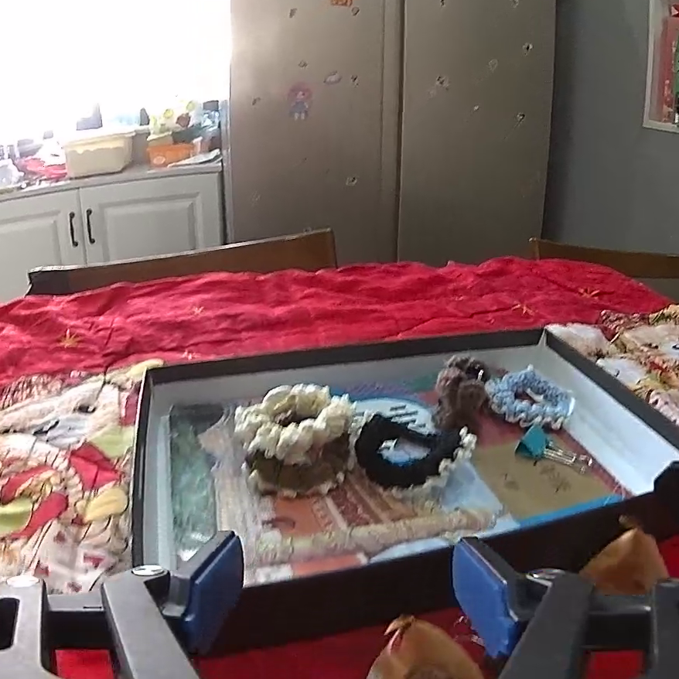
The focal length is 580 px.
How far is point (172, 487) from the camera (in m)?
0.321
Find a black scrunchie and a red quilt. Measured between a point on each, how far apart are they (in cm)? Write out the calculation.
Black scrunchie: at (380, 428), depth ~ 33.6 cm
Red quilt: at (61, 341), depth ~ 50.6 cm
Difference in the image plane ~ 30.8 cm
Depth difference = 50.6 - 33.6 = 17.0 cm
Total distance = sqrt(difference in the image plane**2 + depth difference**2) = sqrt(30.8**2 + 17.0**2) = 35.2 cm
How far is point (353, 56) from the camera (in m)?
1.267
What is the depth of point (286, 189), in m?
1.397
